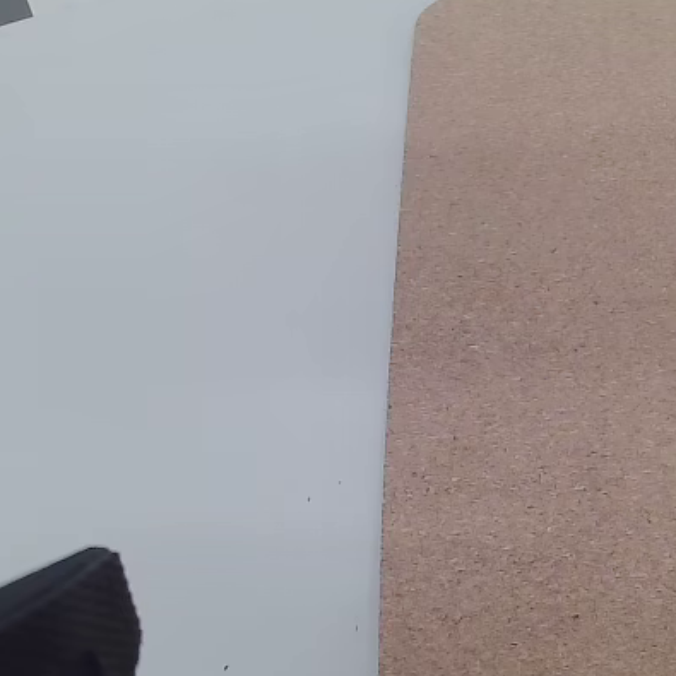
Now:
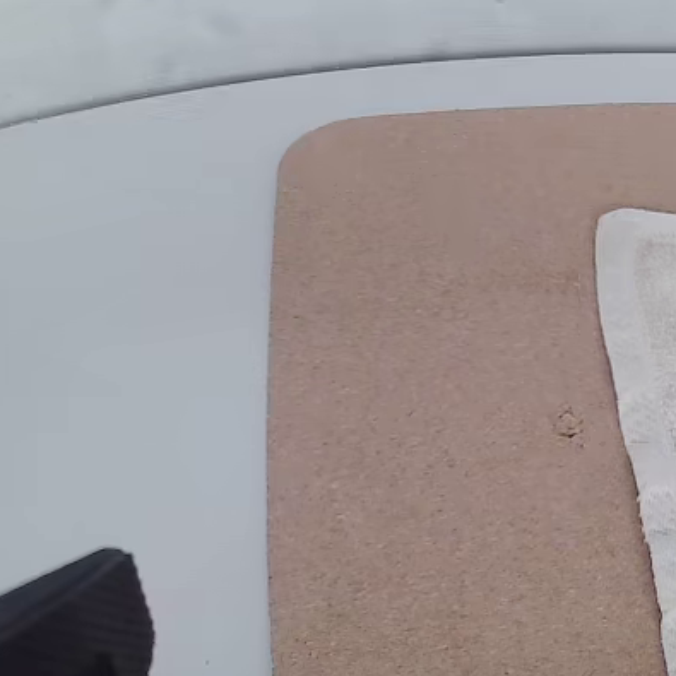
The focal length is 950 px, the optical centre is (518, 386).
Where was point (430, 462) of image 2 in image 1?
[574, 298]
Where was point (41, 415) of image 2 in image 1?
[146, 247]
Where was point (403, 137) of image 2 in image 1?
[547, 5]
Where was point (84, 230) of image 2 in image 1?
[208, 79]
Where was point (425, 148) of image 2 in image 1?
[570, 15]
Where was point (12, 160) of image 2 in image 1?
[133, 21]
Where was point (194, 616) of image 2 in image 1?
[297, 449]
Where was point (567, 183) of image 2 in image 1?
out of view
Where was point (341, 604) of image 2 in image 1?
[467, 439]
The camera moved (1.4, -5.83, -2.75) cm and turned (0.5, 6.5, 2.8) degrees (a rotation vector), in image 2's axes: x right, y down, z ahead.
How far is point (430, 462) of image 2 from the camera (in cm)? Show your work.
Same point in image 1: (574, 298)
Lens distortion: small
With the camera's turn undone = (574, 298) rotated by (-0.5, -6.5, -2.8) degrees = (462, 306)
Parallax in y = 306 − 462 = -156 px
Pixels from centre = 306 − 386 = -80 px
Depth = (focal length × move down − pixels from centre × move ahead) / parallax = (950 × (-5.83) − (-80) × (-2.75)) / (-156) = (-5538.5 − 220) / (-156) = -5758.5 / (-156) = 36.9 cm
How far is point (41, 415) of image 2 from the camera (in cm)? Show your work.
Same point in image 1: (146, 247)
Lens distortion: too large to triangulate
Depth ≈ 36.7 cm
